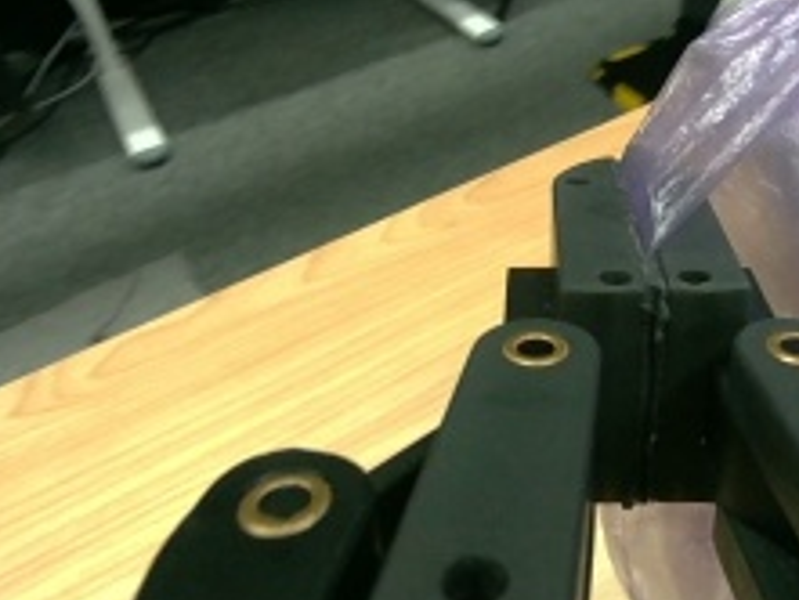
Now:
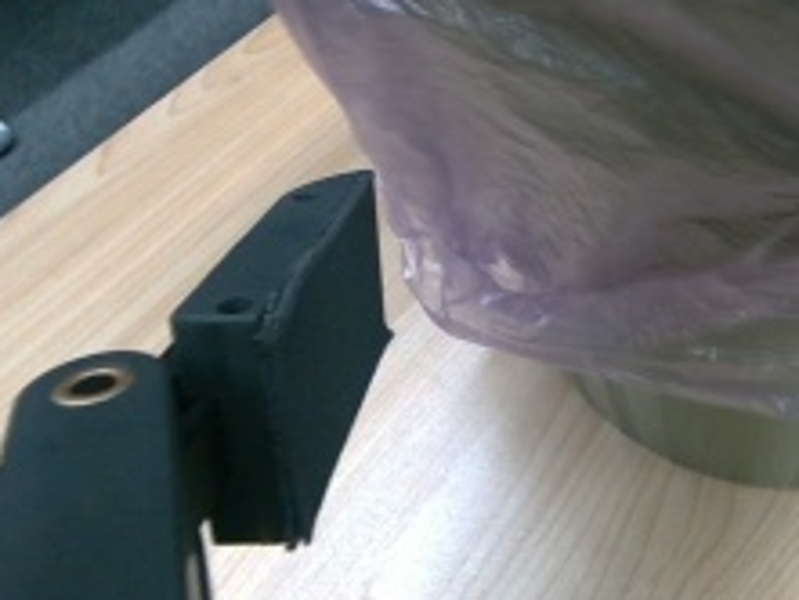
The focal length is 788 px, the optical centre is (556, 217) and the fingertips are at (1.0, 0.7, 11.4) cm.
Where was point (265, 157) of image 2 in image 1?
[465, 318]
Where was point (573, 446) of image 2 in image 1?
out of view
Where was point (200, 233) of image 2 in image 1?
[392, 377]
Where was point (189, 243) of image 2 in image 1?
[380, 385]
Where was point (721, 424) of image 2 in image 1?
out of view
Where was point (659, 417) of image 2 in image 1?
out of view
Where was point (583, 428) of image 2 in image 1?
out of view
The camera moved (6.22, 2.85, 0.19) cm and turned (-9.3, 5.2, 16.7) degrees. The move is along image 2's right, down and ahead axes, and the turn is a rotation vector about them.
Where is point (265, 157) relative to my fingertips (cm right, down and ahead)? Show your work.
Same point in image 1: (465, 318)
Lens distortion: small
Corrected for the turn = (465, 318) rotated by (9.3, -5.2, -16.7) degrees = (408, 224)
Disparity in x = 408 − 265 = 143 px
Pixels from centre = 408 − 556 = -148 px
Depth = (focal length × move right − pixels from centre × move ahead) ÷ disparity = (788 × 6.22 − (-148) × 0.19) ÷ 143 = (4901.36 − (-28.12)) ÷ 143 = 4929.48 ÷ 143 = 34.5 cm
Right of the camera = (x − centre x) × depth ÷ focal length = (265 − 556) × 34.5 ÷ 788 = -12.7 cm
Down from the camera = (y − centre y) × depth ÷ focal length = (157 − 217) × 34.5 ÷ 788 = -2.6 cm
From the fingertips = (right, down, depth) − fingertips = (-12.7, -2.6, 34.5) − (1.0, 0.7, 11.4) = (-13.7, -3.3, 23.1) cm
Between the fingers? no
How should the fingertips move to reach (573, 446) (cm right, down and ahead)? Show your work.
Same point in image 1: out of view, so can't triangulate
Estimated depth ≈ 24.0 cm
Right of the camera = (x − centre x) × depth ÷ focal length = (573 − 556) × 24.0 ÷ 788 = 0.5 cm
Down from the camera = (y − centre y) × depth ÷ focal length = (446 − 217) × 24.0 ÷ 788 = 7.0 cm
From the fingertips = (right, down, depth) − fingertips = (0.5, 7.0, 24.0) − (1.0, 0.7, 11.4) = (-0.5, 6.3, 12.6) cm
Between the fingers? no
